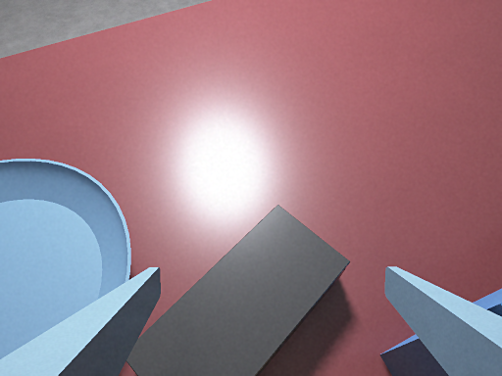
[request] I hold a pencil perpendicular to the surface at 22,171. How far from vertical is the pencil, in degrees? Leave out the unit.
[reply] 42
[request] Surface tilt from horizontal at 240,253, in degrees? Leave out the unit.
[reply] 0
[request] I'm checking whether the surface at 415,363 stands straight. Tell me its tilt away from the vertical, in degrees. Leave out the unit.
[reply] 0
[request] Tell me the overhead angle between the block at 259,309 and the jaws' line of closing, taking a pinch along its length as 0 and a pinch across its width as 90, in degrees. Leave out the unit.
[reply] 46
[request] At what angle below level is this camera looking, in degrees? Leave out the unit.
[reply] 58
